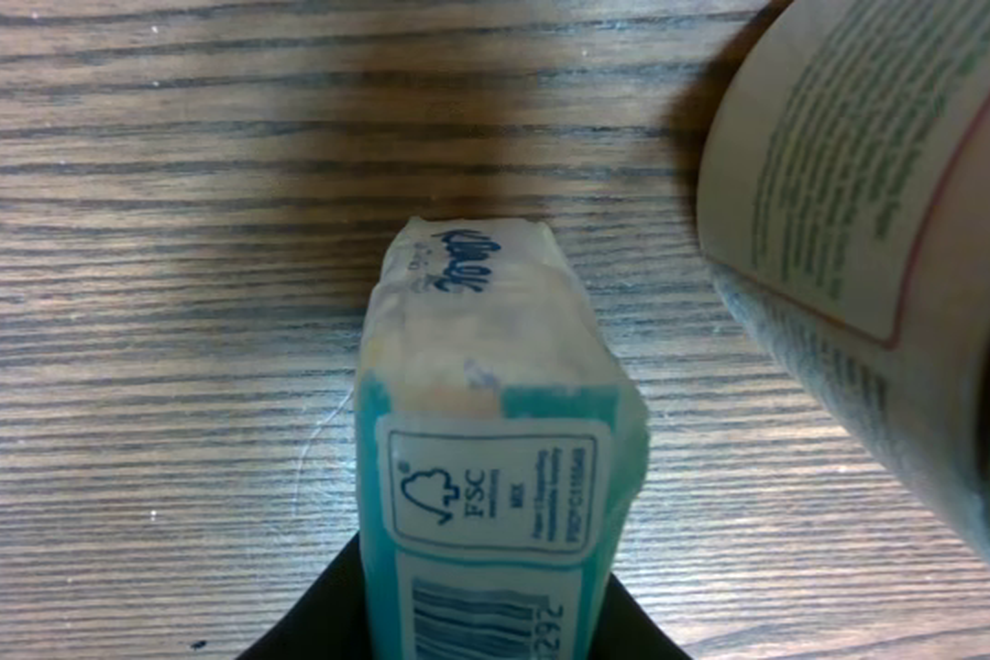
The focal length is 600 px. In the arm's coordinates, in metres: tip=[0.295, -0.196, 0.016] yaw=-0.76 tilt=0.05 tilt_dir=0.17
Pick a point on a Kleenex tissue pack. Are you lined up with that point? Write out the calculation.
Kleenex tissue pack: at (503, 413)
Where the gripper would land: (457, 449)
Error right in the image ≈ 0.003 m
Error up in the image ≈ 0.042 m
Image right, in the arm's axes = (cos(yaw), sin(yaw)) = (cos(-0.76), sin(-0.76)) = (0.725, -0.689)
Image up, in the arm's axes = (-sin(yaw), cos(yaw)) = (0.689, 0.725)
Move = error right · image right + error up · image up = 0.003 · (0.725, -0.689) + 0.042 · (0.689, 0.725) = (0.031, 0.028) m
Goal = tip + move = (0.295, -0.196) + (0.031, 0.028) = (0.326, -0.168) m
Length of the move = √(0.031² + 0.028²) = 0.042 m
Lined up (within 0.02 m)? 0.042 ≥ 0.02, so no
